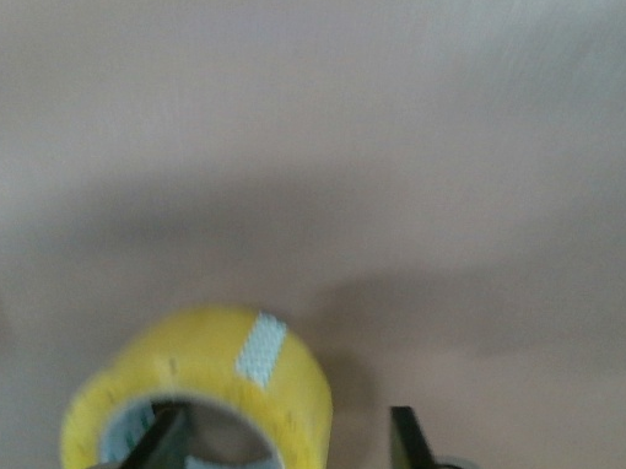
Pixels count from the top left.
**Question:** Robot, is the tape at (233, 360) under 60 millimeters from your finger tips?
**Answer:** Yes

